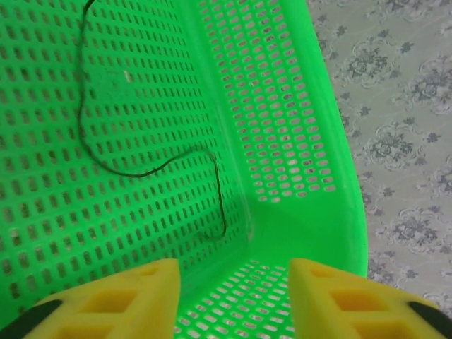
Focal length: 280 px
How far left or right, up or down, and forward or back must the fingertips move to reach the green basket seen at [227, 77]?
0.005 m to the left, 0.041 m up and 0.180 m forward in the gripper frame.
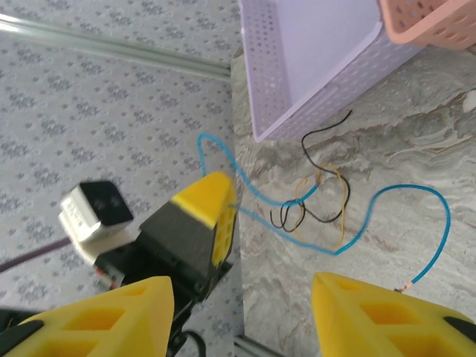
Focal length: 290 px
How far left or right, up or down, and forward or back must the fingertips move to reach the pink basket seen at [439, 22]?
0.144 m to the right, 0.085 m up and 0.166 m forward in the gripper frame.
